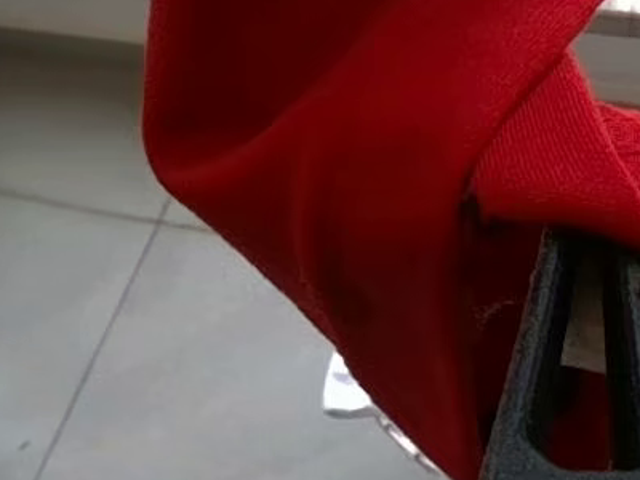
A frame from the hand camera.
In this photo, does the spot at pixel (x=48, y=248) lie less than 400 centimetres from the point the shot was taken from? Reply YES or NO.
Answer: YES.
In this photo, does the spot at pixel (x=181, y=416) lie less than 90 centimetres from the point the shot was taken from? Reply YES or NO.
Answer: NO.
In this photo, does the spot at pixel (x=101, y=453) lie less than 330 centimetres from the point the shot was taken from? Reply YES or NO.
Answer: YES.
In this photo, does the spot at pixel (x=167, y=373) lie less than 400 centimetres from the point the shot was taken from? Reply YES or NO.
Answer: YES.
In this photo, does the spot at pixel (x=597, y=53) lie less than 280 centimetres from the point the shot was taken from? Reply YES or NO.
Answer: YES.
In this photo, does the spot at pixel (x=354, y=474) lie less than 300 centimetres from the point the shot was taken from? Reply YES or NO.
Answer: YES.
